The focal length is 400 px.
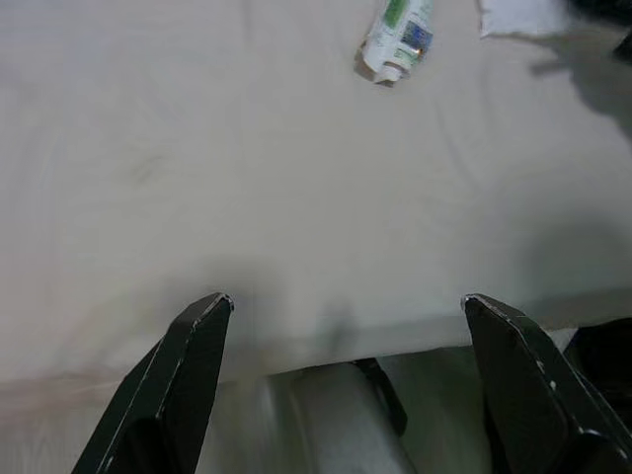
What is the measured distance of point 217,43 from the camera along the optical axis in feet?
1.054

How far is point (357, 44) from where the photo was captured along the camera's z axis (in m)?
0.329

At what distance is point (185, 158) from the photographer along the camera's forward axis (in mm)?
286

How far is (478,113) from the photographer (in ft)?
1.032

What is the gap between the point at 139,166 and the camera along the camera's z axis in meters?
0.282

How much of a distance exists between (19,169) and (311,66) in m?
0.225

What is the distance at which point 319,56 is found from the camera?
0.323 metres

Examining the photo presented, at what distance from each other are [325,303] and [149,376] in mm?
190

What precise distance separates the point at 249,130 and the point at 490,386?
25.1 centimetres

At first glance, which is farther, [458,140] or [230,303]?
[458,140]

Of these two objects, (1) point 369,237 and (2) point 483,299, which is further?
(1) point 369,237

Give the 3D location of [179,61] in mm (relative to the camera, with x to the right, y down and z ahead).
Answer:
(-110, -135, 313)

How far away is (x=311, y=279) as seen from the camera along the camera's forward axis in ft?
0.864

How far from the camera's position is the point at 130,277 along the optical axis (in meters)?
0.258

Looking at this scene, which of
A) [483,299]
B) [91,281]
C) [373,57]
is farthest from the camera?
[373,57]

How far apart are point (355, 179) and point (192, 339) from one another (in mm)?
219

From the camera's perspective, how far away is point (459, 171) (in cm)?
29.6

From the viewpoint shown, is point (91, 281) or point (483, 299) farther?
point (91, 281)

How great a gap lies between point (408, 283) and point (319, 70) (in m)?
0.181

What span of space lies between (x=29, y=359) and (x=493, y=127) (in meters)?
0.360

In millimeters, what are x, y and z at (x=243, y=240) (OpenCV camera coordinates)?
(-51, 4, 269)

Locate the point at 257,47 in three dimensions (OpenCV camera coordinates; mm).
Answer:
(-51, -150, 322)

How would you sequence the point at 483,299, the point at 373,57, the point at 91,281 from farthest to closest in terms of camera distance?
the point at 373,57
the point at 91,281
the point at 483,299
